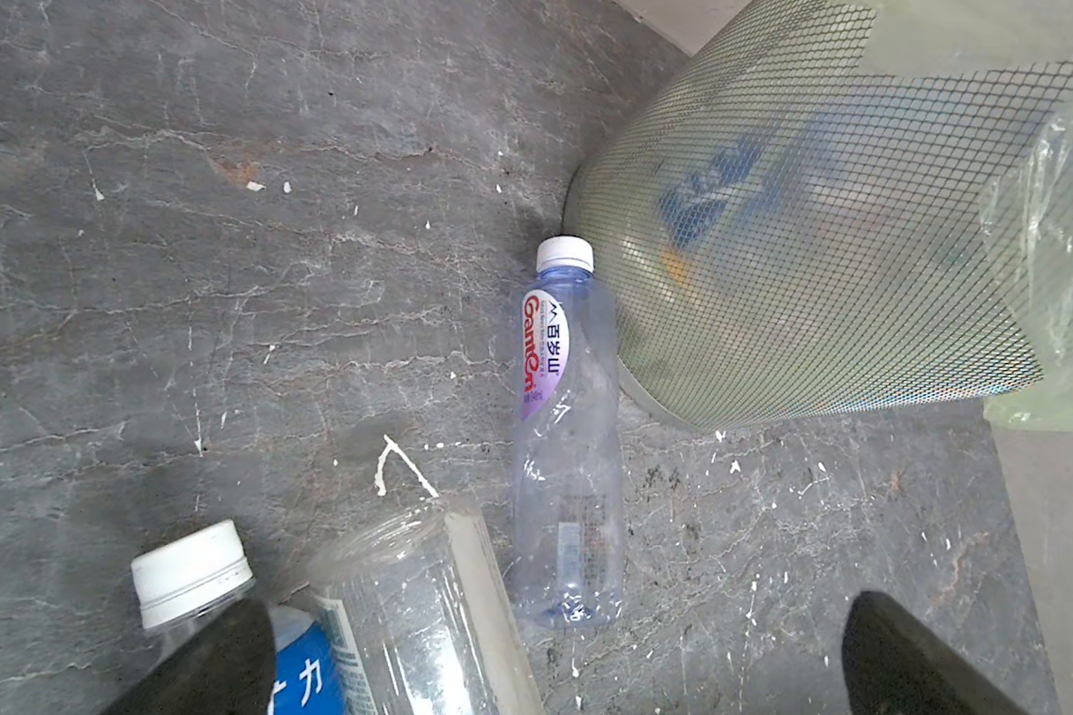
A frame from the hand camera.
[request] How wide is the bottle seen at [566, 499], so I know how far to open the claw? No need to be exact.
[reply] about 50 mm
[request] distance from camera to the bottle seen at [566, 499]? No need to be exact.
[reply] about 291 mm
